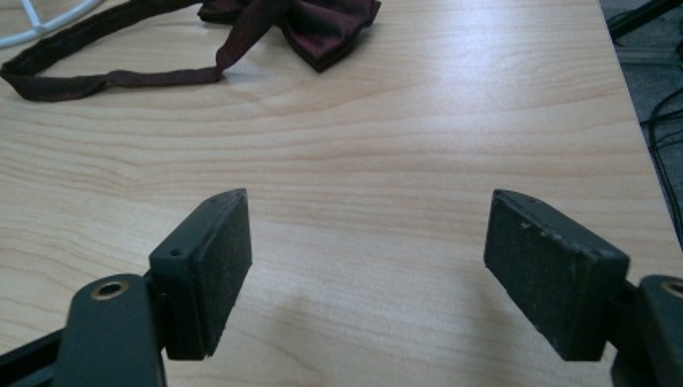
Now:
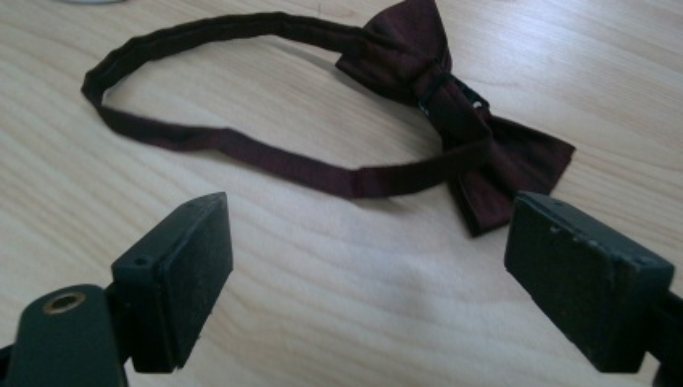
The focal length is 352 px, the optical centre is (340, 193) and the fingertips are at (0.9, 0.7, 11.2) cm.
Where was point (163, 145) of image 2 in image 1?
[70, 98]
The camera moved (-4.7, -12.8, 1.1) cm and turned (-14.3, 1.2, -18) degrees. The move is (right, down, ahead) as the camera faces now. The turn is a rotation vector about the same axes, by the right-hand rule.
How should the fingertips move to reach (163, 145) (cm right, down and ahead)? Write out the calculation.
Match in image 1: (70, 98)
Lens distortion: small
Without the rotation = (70, 98) rotated by (14.3, -1.2, 18) degrees = (83, -105)
Disparity in y = -105 − 145 = -250 px
Pixels from centre = -105 − 193 = -298 px
Depth = (focal length × move down − pixels from centre × move ahead) / disparity = (352 × (-12.8) − (-298) × 1.1) / (-250) = (-4505.6 − (-327.8)) / (-250) = -4177.8 / (-250) = 16.7 cm
Right of the camera = (x − centre x) × depth / focal length = (163 − 340) × 16.7 / 352 = -8.4 cm
Down from the camera = (y − centre y) × depth / focal length = (145 − 193) × 16.7 / 352 = -2.3 cm
Offset = (right, down, depth) − fingertips = (-8.4, -2.3, 16.7) − (0.9, 0.7, 11.2) = (-9.3, -3.0, 5.5) cm
Would the fingertips close on that exact spot? no
